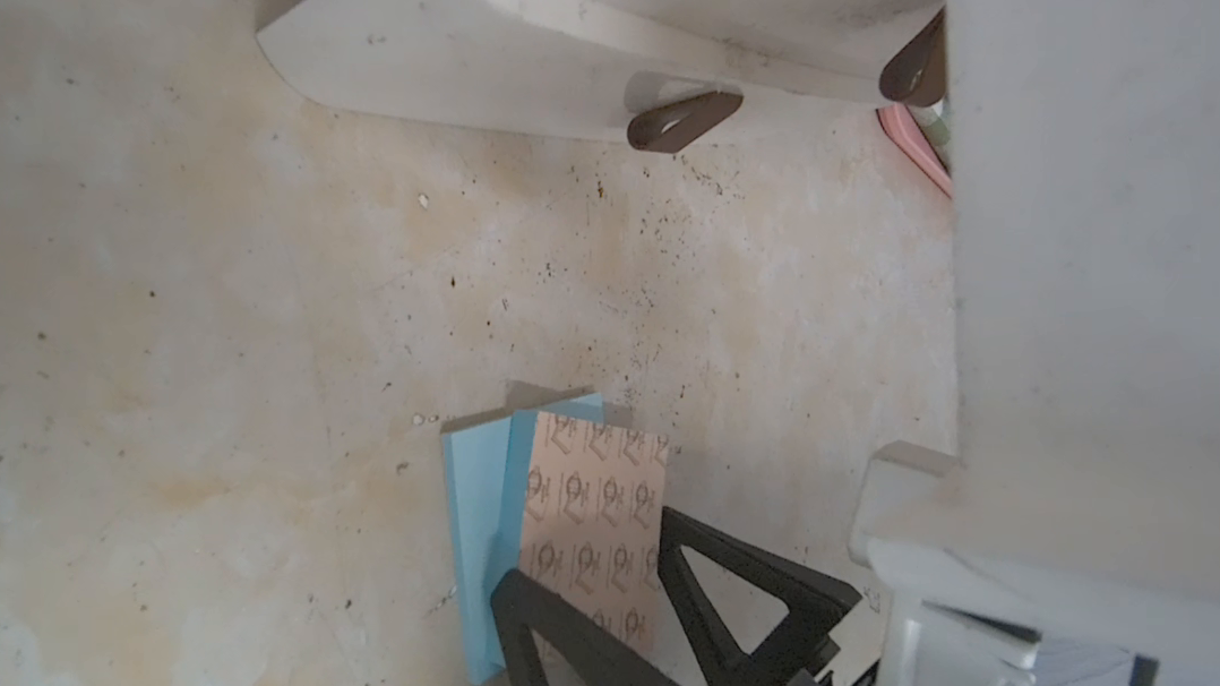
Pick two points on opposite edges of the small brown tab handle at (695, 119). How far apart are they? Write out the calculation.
Physical size ≈ 3.8 cm
Edge pixels: (628, 142), (740, 105)
Size in the image = sqrt((740 - 628)^2 + (142 - 105)^2) = 118 px
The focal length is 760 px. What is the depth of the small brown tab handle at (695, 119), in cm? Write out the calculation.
Distance from the camera = focal length * physical size / size in the image = 760 * 3.8 / 118 = 24.5 cm
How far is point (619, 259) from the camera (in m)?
0.308
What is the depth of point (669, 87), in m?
0.229
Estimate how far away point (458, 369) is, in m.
0.245
